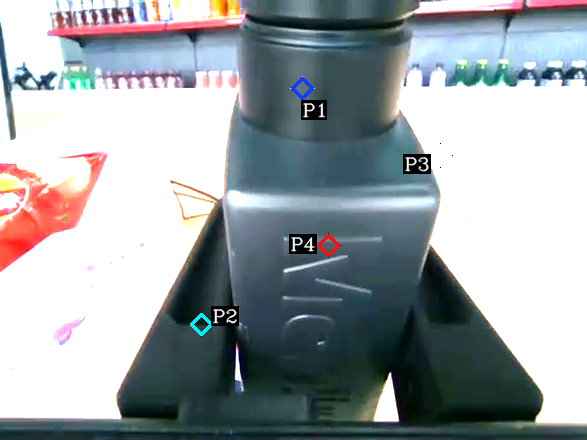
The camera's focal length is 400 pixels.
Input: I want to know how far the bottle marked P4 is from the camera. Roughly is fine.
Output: The camera is separated from the bottle marked P4 by 7 cm.
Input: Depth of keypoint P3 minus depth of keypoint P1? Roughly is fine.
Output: The difference in camera distance, keypoint P3 minus keypoint P1, is 47 cm.
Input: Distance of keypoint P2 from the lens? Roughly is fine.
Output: In camera coordinates, keypoint P2 has a depth of 8 cm.
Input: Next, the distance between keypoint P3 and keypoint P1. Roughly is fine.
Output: The segment joining keypoint P3 and keypoint P1 has a length of 51 cm.
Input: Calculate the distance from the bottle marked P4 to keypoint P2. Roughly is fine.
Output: The distance of the bottle marked P4 from keypoint P2 is about 3 cm.
